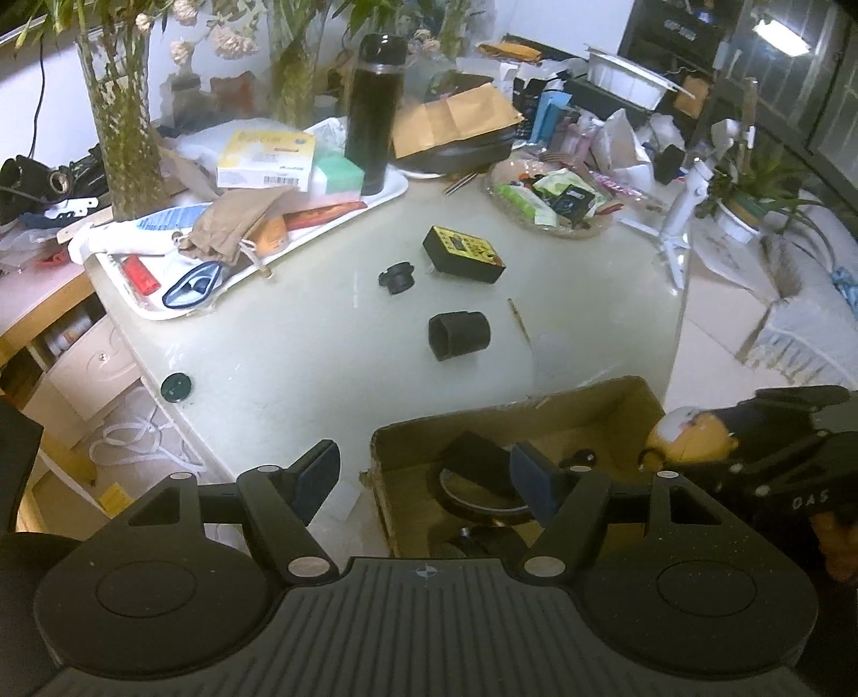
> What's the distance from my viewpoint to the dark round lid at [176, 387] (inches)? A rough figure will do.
12 in
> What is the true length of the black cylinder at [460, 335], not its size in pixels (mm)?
59 mm
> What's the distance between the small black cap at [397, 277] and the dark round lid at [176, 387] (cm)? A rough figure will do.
24 cm
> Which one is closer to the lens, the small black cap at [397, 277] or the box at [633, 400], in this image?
the box
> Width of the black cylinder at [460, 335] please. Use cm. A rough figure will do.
4 cm
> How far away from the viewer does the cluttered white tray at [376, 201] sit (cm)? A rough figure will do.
51 cm
